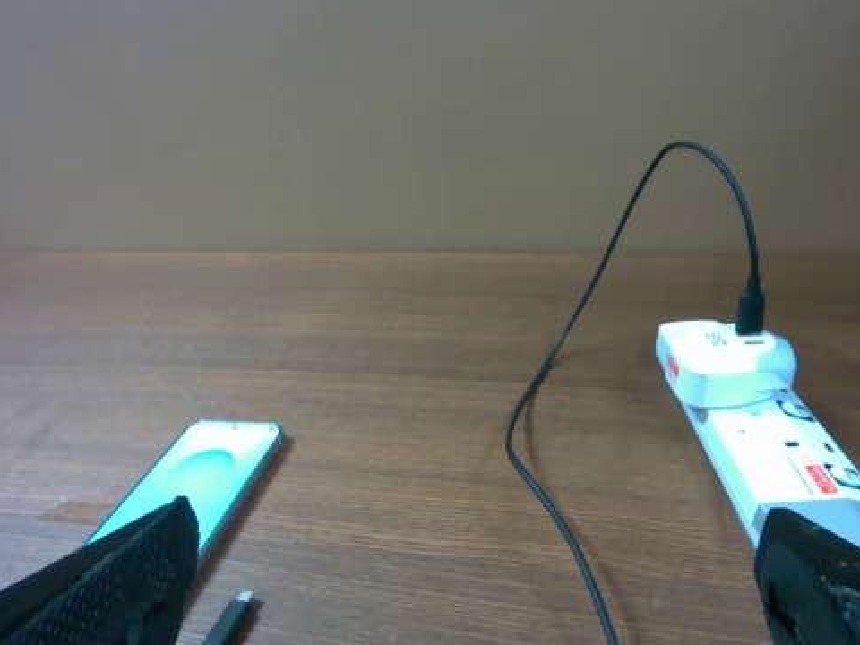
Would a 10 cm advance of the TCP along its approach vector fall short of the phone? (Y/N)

Y.

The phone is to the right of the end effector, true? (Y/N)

N.

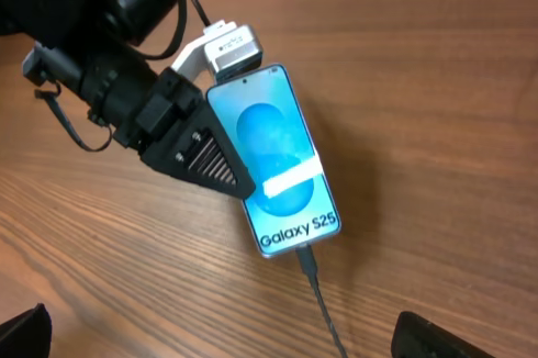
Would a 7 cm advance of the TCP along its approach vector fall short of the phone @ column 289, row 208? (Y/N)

Y.

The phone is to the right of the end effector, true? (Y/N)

Y.

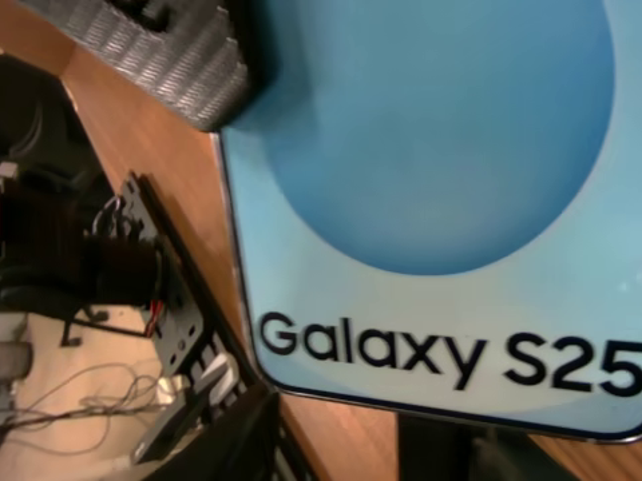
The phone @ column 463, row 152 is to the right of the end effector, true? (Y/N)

Y.

